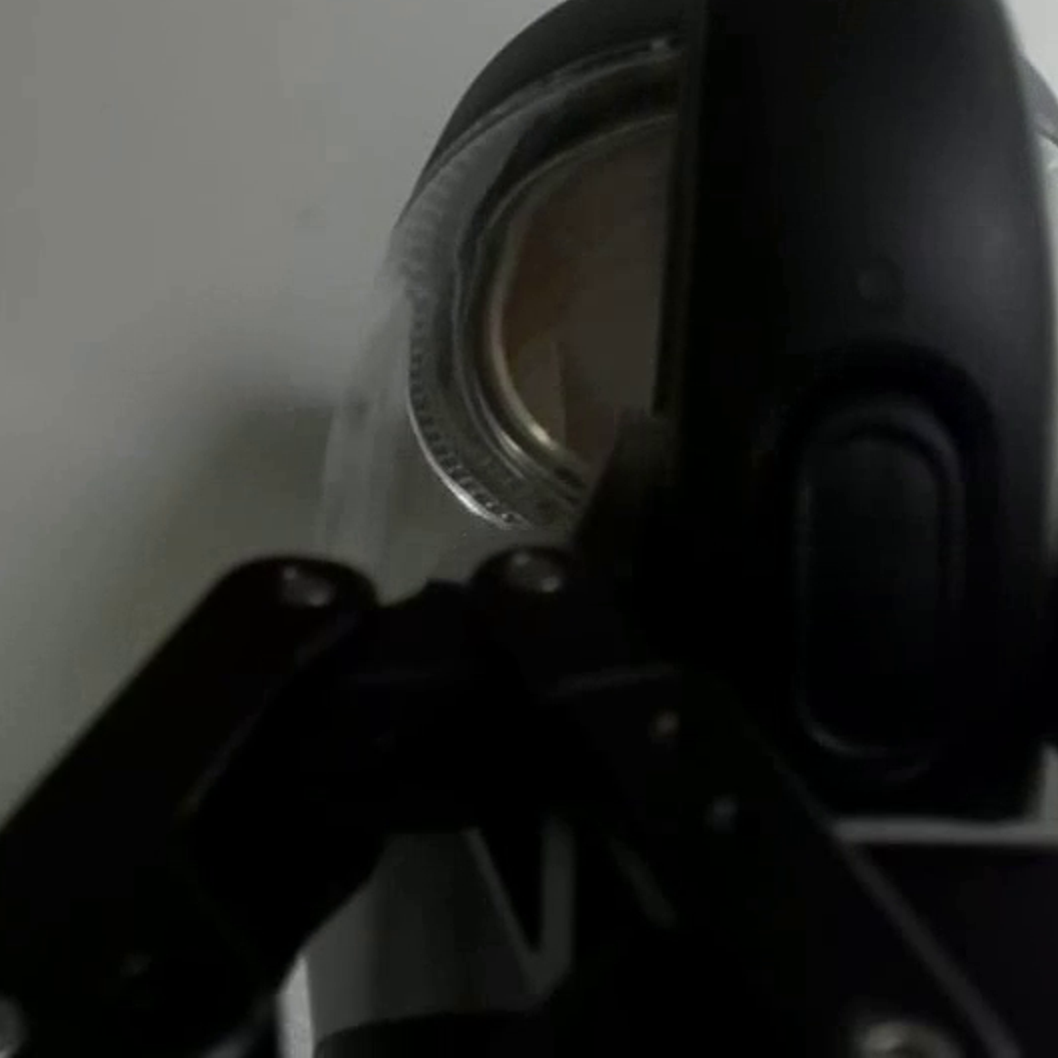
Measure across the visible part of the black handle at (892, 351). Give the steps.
Real span: about 3.6 cm
Endpoints: (664, 345), (1056, 356)
Span in the image = sqrt((1056 - 664)^2 + (356 - 345)^2) = 392 px
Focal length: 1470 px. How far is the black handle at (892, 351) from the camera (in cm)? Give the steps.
Depth = focal length * real span / span in the image = 1470 * 3.6 / 392 = 13.5 cm
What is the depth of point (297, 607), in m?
0.118
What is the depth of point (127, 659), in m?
0.412
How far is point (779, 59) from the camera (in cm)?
14.6
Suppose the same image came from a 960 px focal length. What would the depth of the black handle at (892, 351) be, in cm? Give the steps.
Depth = focal length * real span / span in the image = 960 * 3.6 / 392 = 8.8 cm
